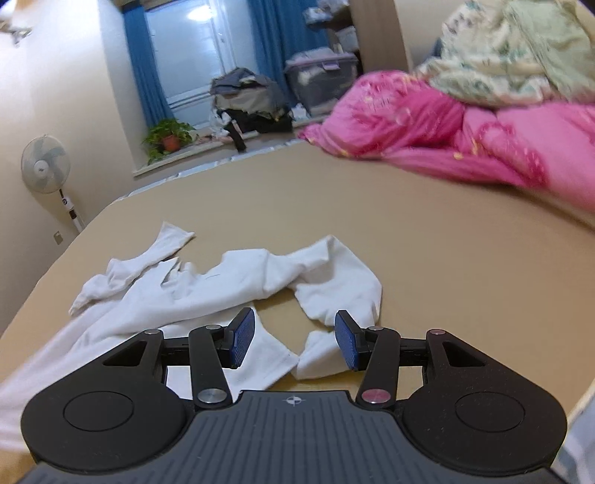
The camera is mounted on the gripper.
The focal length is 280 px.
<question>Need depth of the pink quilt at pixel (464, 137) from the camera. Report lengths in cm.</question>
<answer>76 centimetres, roughly.</answer>
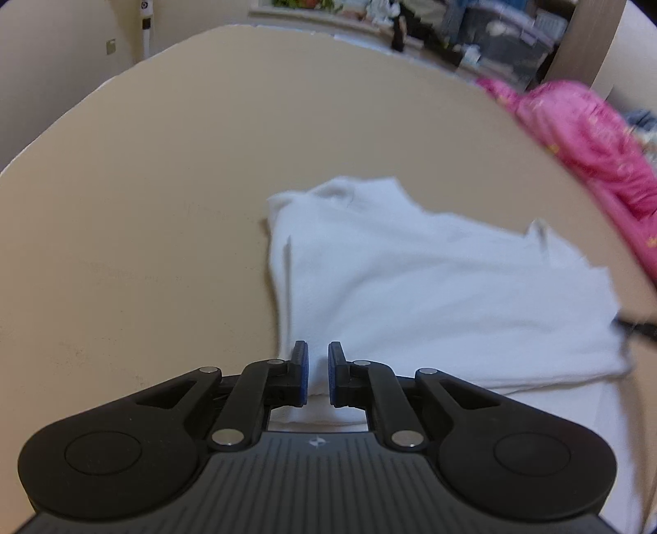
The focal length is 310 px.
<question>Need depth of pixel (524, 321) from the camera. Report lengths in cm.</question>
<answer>23 centimetres, roughly.</answer>
